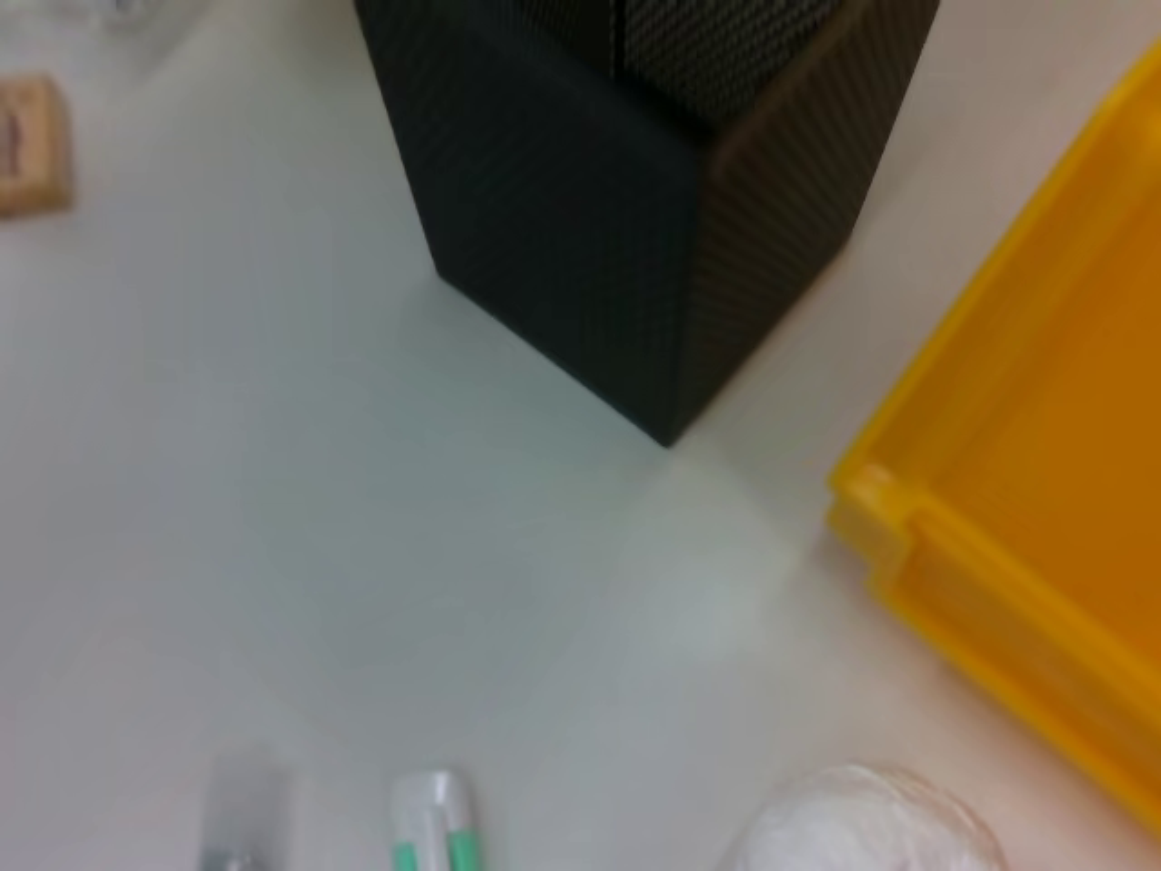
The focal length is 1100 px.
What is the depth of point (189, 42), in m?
0.287
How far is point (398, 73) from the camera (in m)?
0.184
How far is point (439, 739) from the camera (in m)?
0.225
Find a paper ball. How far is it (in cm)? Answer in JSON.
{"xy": [871, 826], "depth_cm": 21.3}
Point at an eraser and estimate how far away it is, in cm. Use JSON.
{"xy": [31, 146], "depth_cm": 26.2}
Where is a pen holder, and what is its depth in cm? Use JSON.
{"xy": [637, 198], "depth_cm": 16.1}
